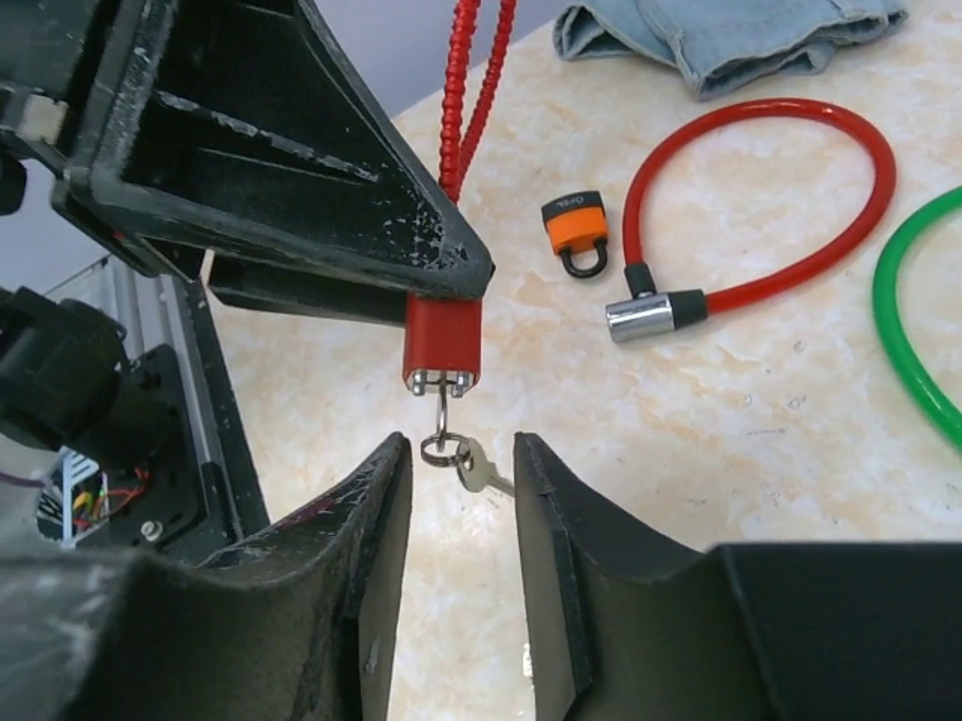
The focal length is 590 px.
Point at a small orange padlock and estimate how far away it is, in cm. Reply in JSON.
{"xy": [576, 224], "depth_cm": 42.9}
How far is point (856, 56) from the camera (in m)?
0.464
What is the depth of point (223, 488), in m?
0.429
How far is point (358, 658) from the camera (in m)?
0.075
